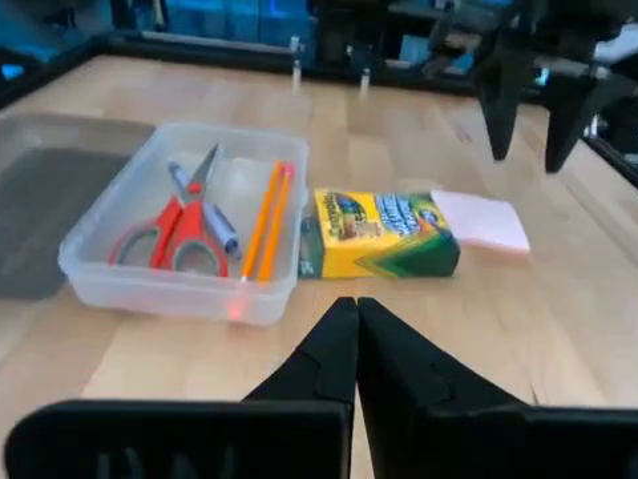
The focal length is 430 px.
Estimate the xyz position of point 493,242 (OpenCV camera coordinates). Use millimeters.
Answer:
(143, 3, 353)

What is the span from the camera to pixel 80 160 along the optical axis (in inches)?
15.61

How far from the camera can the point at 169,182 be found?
37.4 centimetres

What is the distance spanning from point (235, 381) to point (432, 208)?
0.202 m

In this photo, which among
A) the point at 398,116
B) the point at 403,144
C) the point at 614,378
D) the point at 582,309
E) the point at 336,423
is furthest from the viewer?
the point at 398,116

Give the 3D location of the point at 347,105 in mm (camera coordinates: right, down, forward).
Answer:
(40, -187, 603)

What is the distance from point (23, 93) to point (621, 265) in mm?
660

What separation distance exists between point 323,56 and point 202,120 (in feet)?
0.888

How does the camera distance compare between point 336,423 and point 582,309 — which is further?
point 582,309

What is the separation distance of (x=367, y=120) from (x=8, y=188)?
0.398 meters

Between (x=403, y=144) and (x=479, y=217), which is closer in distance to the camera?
(x=479, y=217)

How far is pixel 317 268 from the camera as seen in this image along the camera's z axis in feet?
0.979

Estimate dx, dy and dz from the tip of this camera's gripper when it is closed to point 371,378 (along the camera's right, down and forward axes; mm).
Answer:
(1, 7, -26)

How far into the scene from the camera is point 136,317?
0.830 ft

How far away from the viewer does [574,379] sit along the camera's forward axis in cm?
24.9

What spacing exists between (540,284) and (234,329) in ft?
0.741

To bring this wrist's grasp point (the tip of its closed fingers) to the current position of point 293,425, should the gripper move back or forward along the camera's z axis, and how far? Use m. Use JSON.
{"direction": "back", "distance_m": 0.075}

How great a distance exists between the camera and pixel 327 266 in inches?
11.56

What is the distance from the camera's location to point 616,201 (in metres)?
0.448

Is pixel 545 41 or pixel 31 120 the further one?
pixel 31 120

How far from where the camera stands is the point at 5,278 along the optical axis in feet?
0.867

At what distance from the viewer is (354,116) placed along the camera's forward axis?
569 mm

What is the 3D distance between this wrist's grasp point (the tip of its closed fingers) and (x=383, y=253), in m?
0.193

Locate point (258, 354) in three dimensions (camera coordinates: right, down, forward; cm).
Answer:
(-3.4, 6.4, 24.0)

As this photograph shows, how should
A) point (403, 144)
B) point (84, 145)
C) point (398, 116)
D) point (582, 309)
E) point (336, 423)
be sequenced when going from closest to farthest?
point (336, 423) < point (582, 309) < point (84, 145) < point (403, 144) < point (398, 116)

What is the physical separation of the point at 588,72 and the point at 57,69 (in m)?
0.629

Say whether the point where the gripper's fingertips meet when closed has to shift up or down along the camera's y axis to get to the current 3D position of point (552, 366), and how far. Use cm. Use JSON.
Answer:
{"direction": "down", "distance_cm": 5.6}
